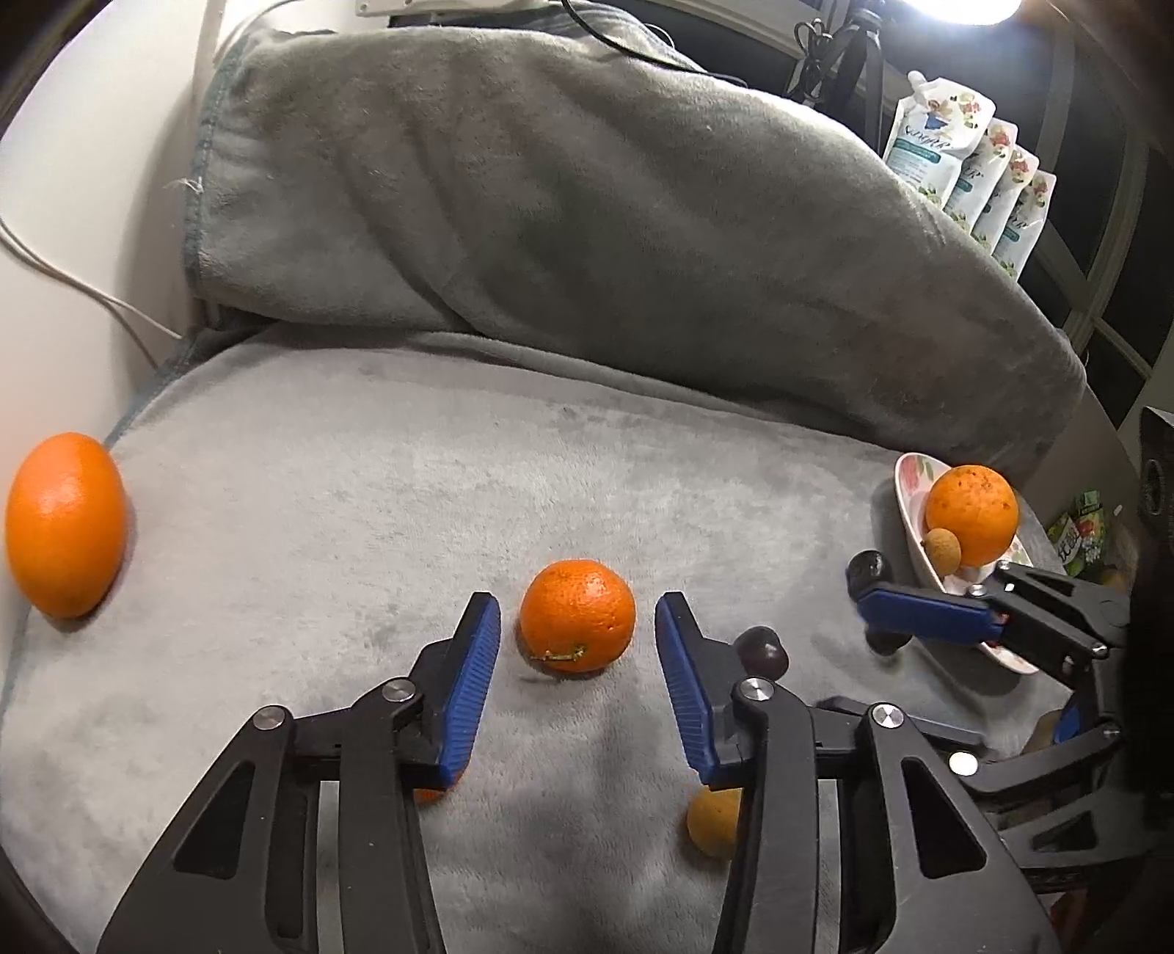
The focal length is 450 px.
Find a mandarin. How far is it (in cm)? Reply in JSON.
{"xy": [578, 615], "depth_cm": 12.8}
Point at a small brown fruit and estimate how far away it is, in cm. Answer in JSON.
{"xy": [714, 820], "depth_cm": 10.0}
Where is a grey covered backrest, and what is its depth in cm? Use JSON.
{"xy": [588, 221], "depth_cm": 19.8}
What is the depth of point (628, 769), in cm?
12.3
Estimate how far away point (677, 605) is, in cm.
11.2
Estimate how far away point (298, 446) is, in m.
0.176
